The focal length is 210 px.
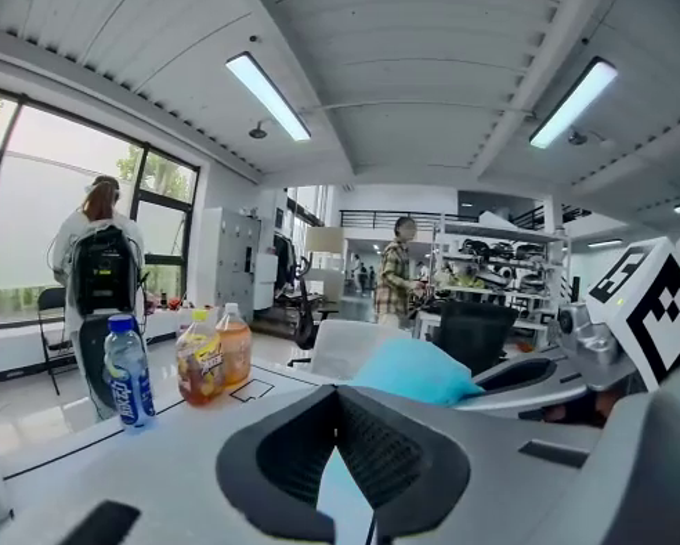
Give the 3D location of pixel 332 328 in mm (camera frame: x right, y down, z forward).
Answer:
(-37, 276, 1005)

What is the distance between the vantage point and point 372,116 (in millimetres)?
2126

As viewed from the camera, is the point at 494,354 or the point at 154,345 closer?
the point at 494,354

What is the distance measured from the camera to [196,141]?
2.296 metres

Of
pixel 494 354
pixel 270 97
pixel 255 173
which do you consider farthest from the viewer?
pixel 255 173

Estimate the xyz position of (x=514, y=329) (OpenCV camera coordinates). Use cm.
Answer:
(292.5, 92.4, 285.1)

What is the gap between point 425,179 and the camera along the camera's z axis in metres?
3.113

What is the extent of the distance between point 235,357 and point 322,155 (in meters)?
3.401

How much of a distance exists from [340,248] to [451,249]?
2.552 m

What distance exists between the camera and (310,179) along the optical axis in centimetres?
358.5

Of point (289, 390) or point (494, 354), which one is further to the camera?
point (494, 354)

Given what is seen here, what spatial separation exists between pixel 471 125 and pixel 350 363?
2.806 metres

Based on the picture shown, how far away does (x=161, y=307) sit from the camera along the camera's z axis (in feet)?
7.557

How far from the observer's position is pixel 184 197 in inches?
105.25

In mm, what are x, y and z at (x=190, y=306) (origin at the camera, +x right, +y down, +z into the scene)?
(-2175, 477, 2611)

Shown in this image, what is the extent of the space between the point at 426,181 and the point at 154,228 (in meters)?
4.107

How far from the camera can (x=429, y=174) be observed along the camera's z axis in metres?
3.088

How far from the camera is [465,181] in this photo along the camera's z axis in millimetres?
2947

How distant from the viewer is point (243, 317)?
320.2 centimetres

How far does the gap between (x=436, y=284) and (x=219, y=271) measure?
292.8 cm

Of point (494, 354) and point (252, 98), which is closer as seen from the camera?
point (494, 354)

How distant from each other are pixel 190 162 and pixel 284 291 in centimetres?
298.3

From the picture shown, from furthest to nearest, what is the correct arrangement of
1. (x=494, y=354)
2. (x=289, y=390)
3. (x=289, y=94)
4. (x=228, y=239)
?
(x=228, y=239) > (x=289, y=94) > (x=494, y=354) > (x=289, y=390)
